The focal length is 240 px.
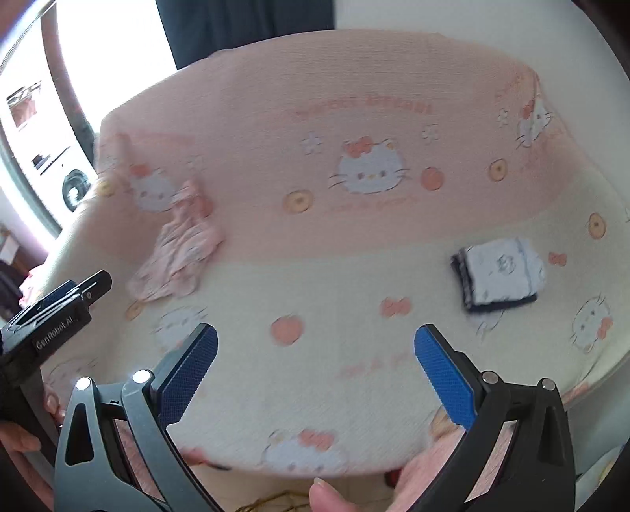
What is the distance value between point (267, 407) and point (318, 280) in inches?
8.36

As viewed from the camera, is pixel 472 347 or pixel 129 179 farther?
pixel 129 179

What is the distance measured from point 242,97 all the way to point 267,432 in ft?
1.957

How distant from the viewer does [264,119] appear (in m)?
0.440

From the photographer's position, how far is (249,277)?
16.42 inches

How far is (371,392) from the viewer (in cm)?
27.4

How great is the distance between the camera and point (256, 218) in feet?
1.655

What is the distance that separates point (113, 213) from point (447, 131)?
81.0cm

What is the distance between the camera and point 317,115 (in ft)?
1.445

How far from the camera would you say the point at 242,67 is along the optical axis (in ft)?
1.222

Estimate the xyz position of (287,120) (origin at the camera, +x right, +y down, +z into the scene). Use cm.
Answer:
(-5.4, -30.0, 44.4)

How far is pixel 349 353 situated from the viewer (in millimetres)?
313

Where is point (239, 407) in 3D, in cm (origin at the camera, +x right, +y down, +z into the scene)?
(-10.2, 19.6, 28.0)

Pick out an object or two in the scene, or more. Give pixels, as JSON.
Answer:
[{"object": "washing machine", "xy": [73, 184]}]

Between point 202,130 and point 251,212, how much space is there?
8.91 inches

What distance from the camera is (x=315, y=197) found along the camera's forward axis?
1.687ft
